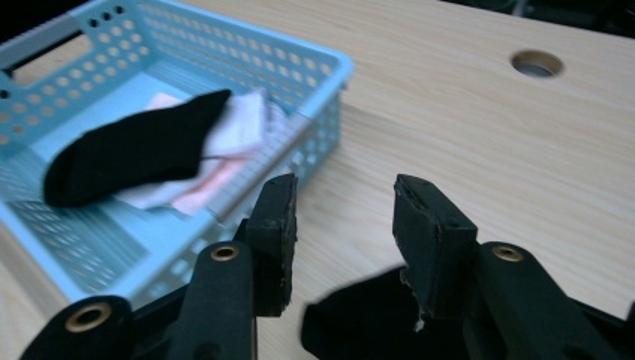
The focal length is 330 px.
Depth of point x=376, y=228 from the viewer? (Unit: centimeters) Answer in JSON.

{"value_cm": 24.1}

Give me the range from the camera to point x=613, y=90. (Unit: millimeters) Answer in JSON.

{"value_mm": 299}

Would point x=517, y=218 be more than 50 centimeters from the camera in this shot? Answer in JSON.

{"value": false}

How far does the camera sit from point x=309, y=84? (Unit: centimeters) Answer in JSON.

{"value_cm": 26.5}

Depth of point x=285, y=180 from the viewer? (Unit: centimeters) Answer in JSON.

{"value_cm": 9.9}

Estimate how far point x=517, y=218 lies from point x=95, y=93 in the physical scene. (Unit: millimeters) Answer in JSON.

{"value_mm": 425}

